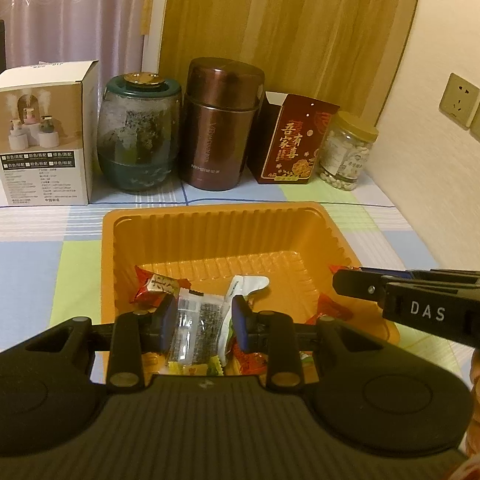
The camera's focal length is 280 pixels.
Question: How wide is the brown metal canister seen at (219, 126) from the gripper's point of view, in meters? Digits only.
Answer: 0.098

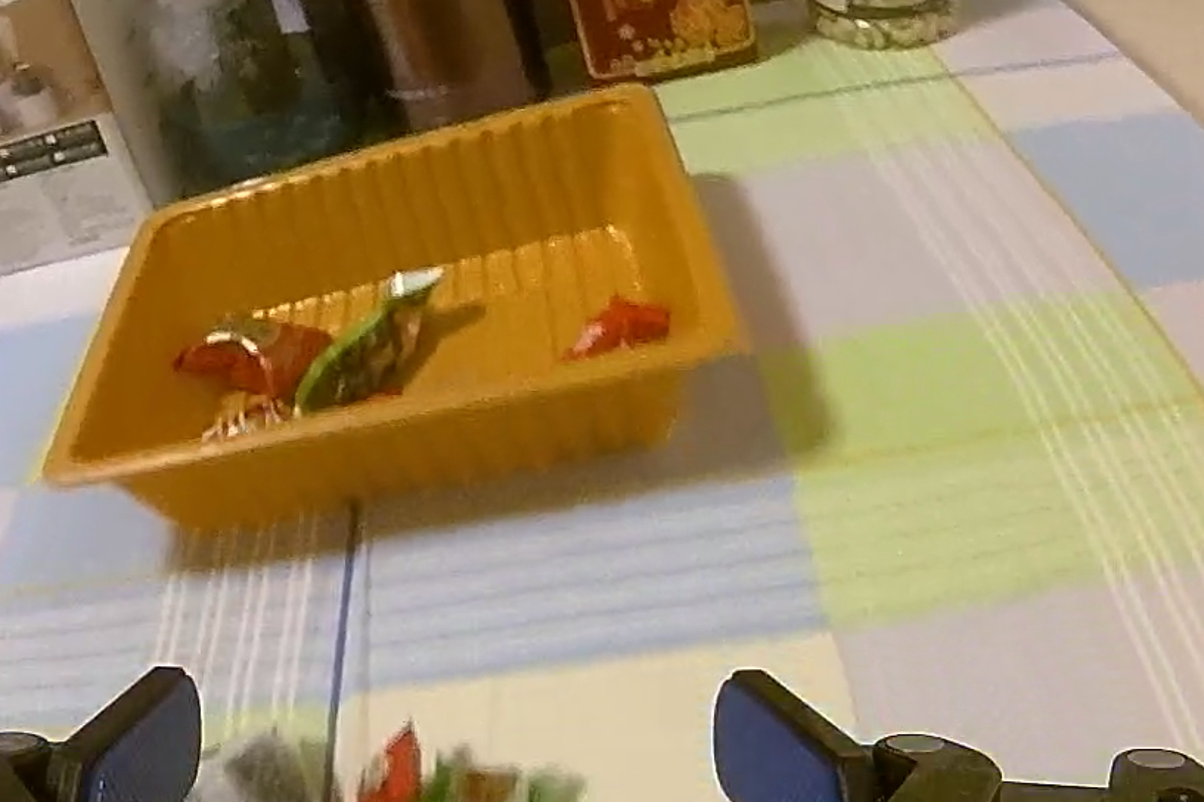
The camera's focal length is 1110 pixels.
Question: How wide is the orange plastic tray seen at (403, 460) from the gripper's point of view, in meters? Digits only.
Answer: 0.273

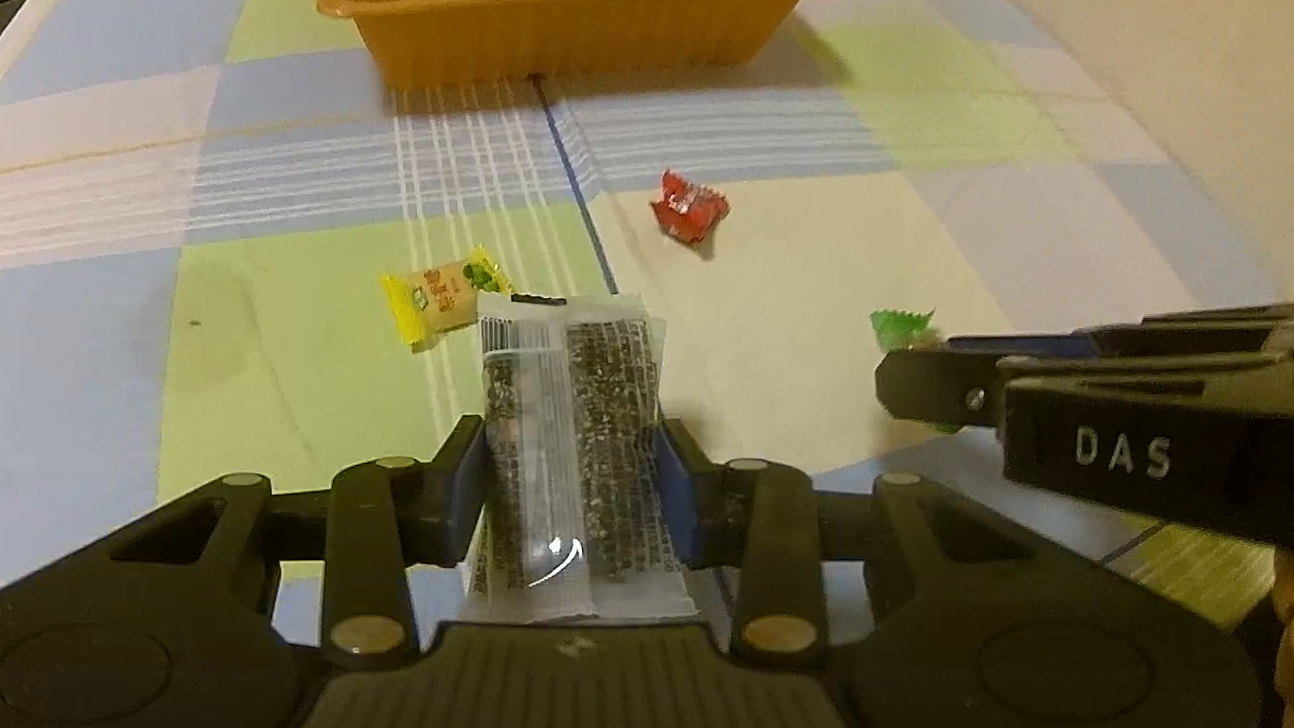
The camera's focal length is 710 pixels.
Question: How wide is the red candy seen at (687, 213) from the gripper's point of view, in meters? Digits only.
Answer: 0.028

